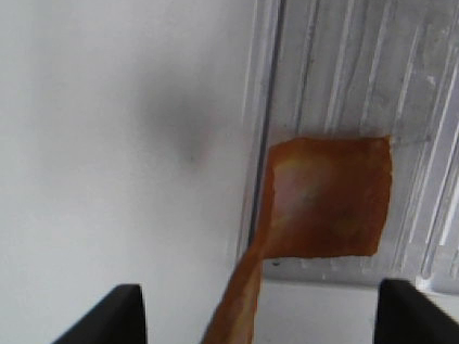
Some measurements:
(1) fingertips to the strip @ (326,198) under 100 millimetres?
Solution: Yes
